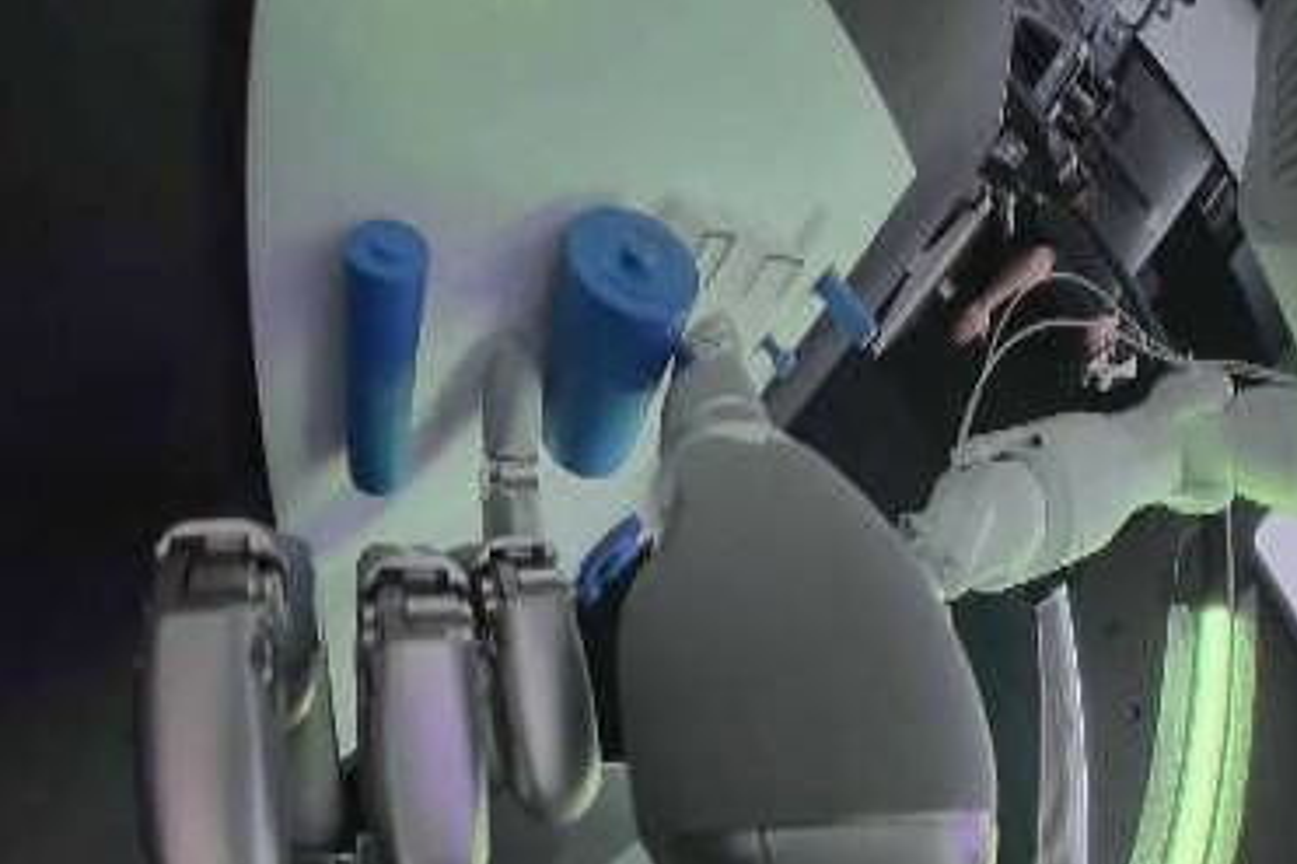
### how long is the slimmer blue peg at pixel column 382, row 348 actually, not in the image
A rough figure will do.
5cm

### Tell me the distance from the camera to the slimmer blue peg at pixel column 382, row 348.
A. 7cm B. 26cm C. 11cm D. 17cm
A. 7cm

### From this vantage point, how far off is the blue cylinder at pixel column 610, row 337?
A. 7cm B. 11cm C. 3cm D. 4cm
B. 11cm

